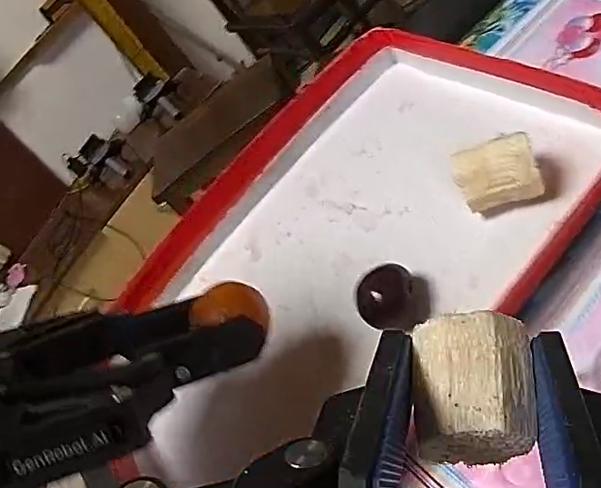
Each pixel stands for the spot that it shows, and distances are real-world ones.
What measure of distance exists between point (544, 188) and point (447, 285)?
0.216 feet

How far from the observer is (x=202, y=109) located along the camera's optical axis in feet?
4.440

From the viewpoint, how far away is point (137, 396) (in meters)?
0.173

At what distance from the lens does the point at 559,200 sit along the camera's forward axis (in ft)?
0.772

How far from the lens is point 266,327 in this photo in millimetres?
232

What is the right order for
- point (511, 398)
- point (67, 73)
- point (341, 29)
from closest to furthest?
point (511, 398) < point (341, 29) < point (67, 73)

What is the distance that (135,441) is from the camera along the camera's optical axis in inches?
6.46

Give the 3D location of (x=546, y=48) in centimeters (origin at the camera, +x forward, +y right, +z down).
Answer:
(30.7, 14.9, -12.3)

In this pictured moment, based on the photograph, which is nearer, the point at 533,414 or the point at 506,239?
the point at 533,414

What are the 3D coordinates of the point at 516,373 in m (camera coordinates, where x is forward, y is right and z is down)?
(0.108, 0.043, 0.028)

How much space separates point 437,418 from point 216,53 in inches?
84.27

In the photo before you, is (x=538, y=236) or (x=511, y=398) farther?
(x=538, y=236)

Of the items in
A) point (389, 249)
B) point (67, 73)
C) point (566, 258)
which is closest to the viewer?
point (566, 258)

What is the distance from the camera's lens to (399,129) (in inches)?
12.80

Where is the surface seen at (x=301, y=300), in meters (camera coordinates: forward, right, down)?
(0.295, 0.000, 0.030)

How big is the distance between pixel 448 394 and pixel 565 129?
0.653 ft

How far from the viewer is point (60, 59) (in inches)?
72.05

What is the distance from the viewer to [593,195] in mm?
202

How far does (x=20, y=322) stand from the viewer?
5.406ft

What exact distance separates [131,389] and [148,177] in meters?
1.594

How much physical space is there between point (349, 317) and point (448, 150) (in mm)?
105

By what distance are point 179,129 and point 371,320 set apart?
1.216 m

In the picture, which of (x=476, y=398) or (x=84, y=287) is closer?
(x=476, y=398)
